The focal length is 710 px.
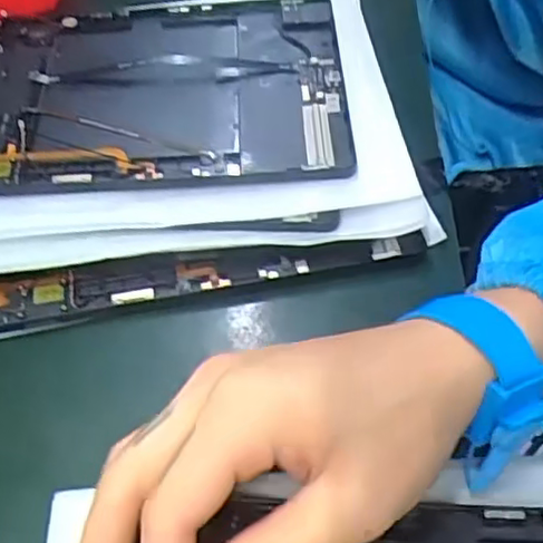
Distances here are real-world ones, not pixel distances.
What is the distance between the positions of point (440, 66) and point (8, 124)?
44.9cm

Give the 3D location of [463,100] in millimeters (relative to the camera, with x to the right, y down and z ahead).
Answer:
(178, -158, 689)

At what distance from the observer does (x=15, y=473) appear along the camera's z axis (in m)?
0.28

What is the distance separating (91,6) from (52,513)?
0.46m

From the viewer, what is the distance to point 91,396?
0.979 ft

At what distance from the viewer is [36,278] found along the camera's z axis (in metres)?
0.34

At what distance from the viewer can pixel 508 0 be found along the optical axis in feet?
1.68

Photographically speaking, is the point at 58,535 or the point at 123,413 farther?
the point at 123,413

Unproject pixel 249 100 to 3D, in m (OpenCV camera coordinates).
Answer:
(-0.012, -0.091, 0.390)

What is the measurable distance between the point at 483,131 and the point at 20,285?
0.49 m

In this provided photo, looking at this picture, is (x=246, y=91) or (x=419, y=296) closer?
(x=419, y=296)

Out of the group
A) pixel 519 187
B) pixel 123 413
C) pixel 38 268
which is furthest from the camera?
pixel 519 187

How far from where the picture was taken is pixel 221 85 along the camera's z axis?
0.41 meters

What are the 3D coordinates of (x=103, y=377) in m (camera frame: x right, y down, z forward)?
(-0.073, 0.046, 0.304)

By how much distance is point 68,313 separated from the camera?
326mm

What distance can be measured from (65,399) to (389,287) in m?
0.16

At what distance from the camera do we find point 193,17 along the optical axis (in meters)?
0.44

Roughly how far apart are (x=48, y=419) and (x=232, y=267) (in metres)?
0.11

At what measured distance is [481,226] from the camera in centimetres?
64.7

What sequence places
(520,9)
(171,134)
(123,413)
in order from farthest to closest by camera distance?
(520,9)
(171,134)
(123,413)

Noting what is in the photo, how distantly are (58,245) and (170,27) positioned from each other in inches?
6.72

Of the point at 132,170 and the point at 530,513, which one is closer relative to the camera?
the point at 530,513

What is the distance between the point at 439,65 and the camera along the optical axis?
690mm
